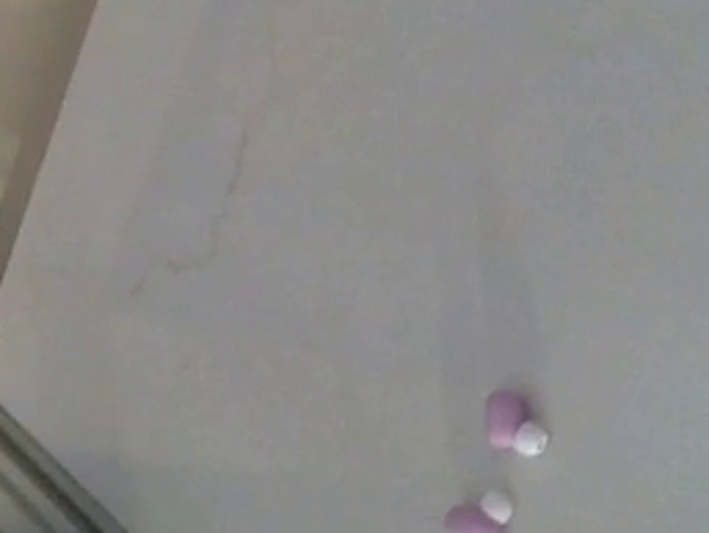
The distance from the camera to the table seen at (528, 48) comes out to 46.1 cm.
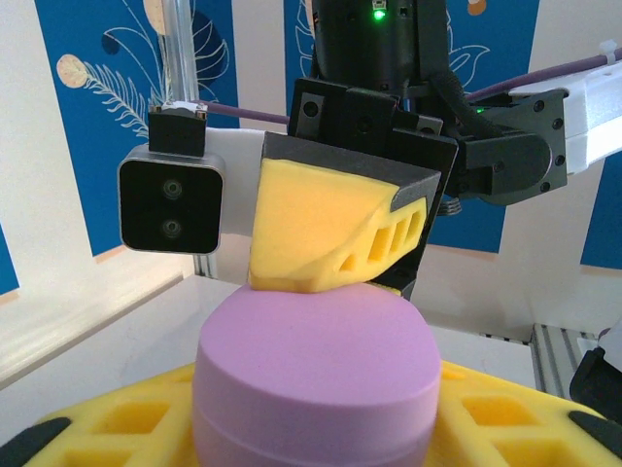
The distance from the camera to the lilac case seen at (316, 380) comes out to 5.4 cm.
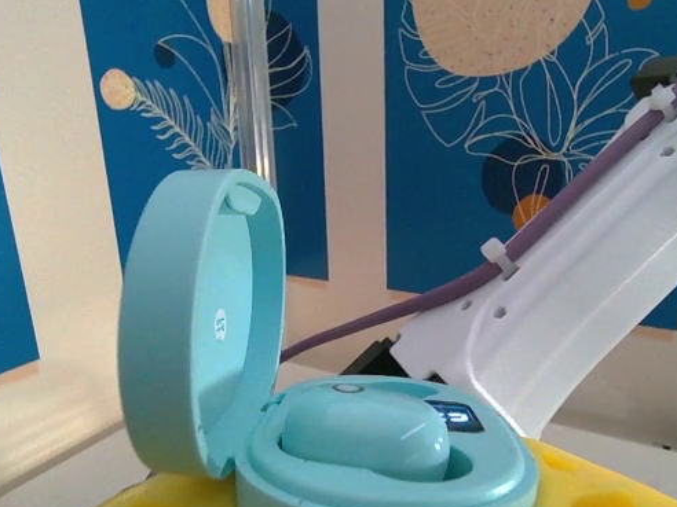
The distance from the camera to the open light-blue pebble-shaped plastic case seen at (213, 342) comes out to 7.9 cm.
